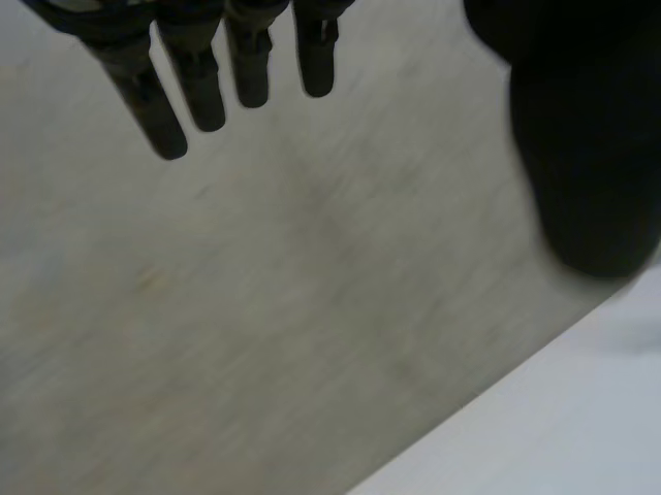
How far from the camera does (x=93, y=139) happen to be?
0.558 m

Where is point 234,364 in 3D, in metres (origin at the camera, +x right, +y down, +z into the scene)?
(-0.136, 0.160, 0.571)

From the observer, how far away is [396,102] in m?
0.709

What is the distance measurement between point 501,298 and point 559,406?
0.231 meters

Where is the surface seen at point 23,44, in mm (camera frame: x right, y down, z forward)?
(-420, -282, 549)

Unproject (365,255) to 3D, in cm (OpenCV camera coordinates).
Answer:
(5.4, 0.7, 65.2)

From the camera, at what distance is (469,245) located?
71.1 cm

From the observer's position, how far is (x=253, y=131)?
627 mm

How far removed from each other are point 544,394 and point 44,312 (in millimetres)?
674

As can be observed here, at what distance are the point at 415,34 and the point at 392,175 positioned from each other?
28.3 cm

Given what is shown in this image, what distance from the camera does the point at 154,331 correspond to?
54.6 centimetres

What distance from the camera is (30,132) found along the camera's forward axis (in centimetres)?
53.7

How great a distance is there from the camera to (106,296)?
0.536m

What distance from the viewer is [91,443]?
0.507m

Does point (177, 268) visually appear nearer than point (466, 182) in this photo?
Yes

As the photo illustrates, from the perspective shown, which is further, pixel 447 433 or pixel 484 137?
pixel 484 137

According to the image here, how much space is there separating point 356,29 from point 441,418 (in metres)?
0.674

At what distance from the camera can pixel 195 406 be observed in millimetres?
548

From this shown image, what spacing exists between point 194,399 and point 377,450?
0.282 meters

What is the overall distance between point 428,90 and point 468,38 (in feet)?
0.509
